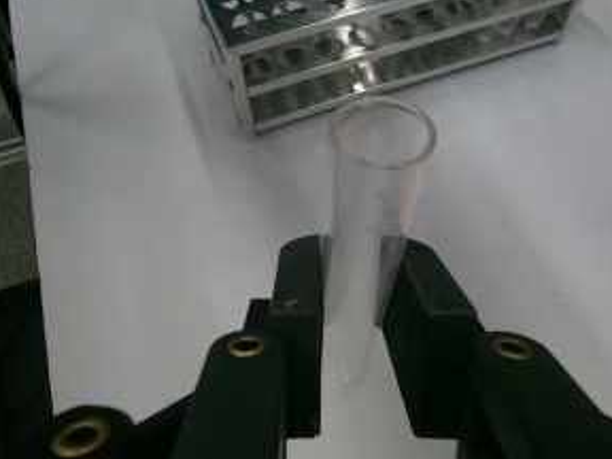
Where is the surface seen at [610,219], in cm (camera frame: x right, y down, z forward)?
(17.3, -0.5, 26.1)

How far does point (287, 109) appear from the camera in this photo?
0.299 m

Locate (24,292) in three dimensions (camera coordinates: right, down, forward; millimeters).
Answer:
(-268, 60, 435)

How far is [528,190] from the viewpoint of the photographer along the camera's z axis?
0.900 ft

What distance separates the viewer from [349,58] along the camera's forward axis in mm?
281

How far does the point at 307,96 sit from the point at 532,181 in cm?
14.8

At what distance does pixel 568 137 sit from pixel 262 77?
196 mm

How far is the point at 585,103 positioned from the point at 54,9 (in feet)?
1.376

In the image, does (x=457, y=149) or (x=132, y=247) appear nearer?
(x=132, y=247)

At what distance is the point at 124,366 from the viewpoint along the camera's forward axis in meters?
0.232

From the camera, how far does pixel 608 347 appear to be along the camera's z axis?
0.223 metres

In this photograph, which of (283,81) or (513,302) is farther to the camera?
(283,81)

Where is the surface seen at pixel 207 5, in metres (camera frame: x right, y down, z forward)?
(-0.056, -0.128, 0.265)

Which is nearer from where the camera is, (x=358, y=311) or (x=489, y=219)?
(x=358, y=311)

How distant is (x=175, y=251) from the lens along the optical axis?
0.265 meters

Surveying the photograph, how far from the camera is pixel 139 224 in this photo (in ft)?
0.906

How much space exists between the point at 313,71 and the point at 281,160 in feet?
0.188

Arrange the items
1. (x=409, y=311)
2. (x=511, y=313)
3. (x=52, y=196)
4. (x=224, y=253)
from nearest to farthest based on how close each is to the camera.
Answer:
1. (x=409, y=311)
2. (x=511, y=313)
3. (x=224, y=253)
4. (x=52, y=196)

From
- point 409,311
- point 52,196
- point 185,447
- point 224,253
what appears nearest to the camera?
point 185,447

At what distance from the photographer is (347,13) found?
255 millimetres

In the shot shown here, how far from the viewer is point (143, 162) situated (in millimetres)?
301

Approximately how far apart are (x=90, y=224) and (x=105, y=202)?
1.6 cm

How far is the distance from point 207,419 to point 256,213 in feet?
0.735
